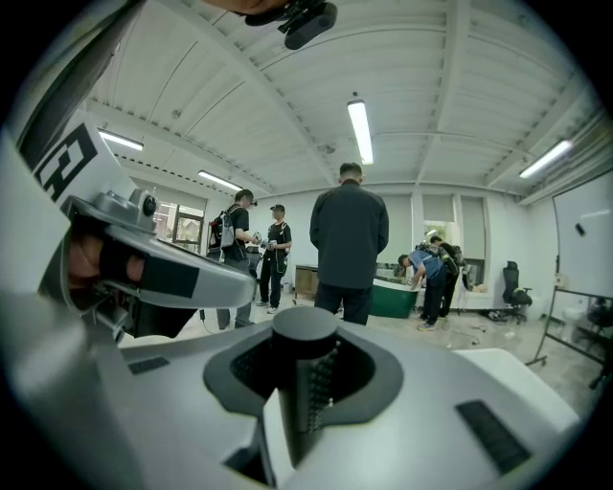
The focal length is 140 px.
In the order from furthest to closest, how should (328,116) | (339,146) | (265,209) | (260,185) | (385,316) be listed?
(265,209), (260,185), (385,316), (339,146), (328,116)

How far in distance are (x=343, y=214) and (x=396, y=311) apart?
2194 millimetres

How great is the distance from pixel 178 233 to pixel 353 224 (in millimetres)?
4944

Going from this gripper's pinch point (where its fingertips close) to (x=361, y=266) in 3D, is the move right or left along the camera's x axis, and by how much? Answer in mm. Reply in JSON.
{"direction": "right", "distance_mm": 317}

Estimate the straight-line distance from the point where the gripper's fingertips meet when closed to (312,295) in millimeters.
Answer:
2965

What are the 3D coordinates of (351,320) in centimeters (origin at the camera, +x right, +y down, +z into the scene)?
(28.4, 48.1, 87.5)

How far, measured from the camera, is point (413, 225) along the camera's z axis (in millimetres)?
2648

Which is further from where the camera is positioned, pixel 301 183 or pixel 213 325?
pixel 301 183

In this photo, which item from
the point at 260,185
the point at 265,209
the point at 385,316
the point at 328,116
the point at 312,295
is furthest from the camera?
the point at 265,209

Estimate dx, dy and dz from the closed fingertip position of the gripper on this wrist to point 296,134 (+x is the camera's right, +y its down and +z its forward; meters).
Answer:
(-0.160, -1.589, 1.572)

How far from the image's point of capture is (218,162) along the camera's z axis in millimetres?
2422

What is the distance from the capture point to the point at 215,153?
2.27 m

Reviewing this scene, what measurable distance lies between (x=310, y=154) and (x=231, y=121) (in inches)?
52.58

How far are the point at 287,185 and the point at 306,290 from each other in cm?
272.0

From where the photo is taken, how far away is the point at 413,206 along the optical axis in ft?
8.61

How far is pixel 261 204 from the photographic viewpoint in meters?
4.26

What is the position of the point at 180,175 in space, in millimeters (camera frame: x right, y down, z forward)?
(-3543, -1982, 2988)

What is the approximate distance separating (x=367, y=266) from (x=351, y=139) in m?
1.81

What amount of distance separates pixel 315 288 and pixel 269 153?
2773mm

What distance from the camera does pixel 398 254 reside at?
9.475 ft

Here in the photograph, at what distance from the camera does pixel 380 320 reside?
2072mm

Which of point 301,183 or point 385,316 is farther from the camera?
point 301,183

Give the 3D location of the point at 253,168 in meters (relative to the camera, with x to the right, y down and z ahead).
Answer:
(-1.244, -1.762, 2.912)

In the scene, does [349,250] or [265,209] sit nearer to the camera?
[349,250]

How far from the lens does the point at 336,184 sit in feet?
10.36

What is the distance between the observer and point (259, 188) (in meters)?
3.47

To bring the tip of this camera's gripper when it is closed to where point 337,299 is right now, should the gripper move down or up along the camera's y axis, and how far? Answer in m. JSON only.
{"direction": "down", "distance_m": 0.286}
